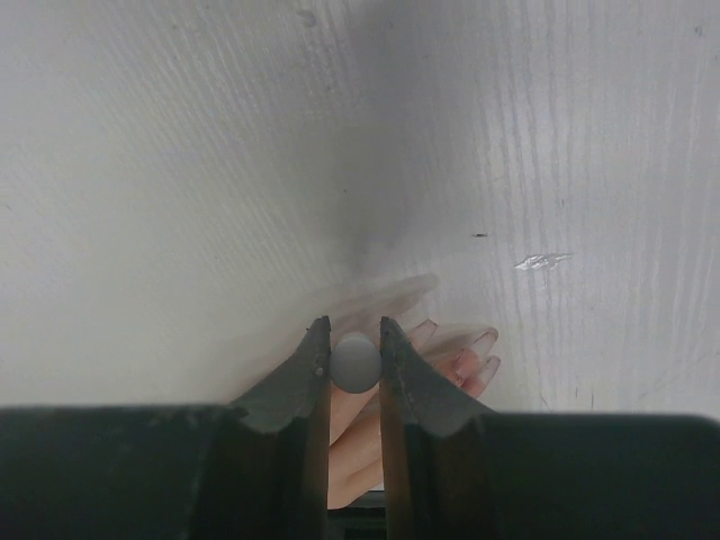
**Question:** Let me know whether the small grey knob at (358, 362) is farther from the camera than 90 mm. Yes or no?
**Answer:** Yes

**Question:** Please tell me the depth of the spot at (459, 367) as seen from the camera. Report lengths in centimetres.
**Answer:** 17.4 cm

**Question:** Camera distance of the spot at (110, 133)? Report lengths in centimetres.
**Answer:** 14.4 cm

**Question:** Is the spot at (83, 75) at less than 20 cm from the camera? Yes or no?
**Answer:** Yes

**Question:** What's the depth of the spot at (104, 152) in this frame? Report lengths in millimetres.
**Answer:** 149 mm

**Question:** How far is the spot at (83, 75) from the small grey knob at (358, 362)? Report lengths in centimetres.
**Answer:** 12.0 cm

